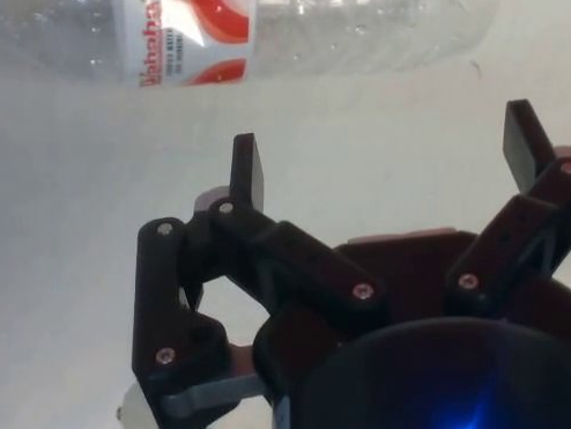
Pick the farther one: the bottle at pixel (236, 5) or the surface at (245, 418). the surface at (245, 418)
